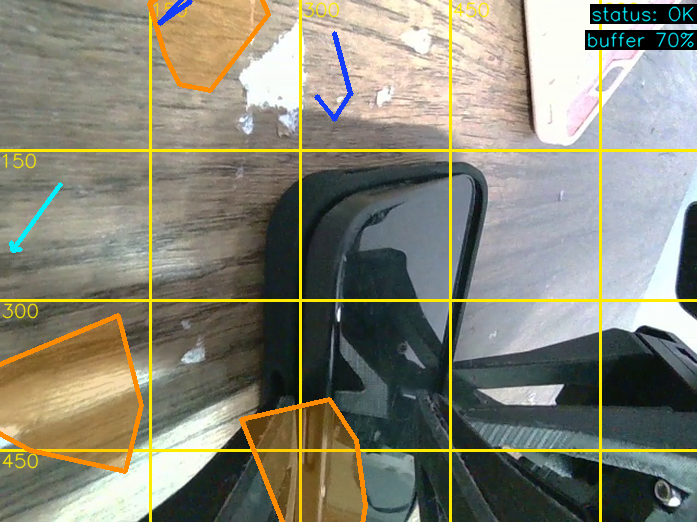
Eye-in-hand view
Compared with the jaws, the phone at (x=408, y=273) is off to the right.
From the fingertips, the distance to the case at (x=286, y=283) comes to 0.04m.
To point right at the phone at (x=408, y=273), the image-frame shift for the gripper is up.
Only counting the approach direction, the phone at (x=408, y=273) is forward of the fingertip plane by 0.02m.
